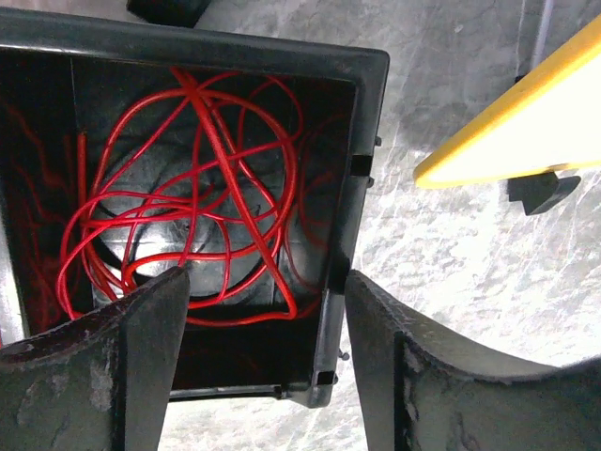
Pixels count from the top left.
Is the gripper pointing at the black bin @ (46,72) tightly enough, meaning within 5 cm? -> No
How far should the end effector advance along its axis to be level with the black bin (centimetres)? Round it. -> 5 cm
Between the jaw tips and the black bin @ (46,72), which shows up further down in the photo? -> The jaw tips
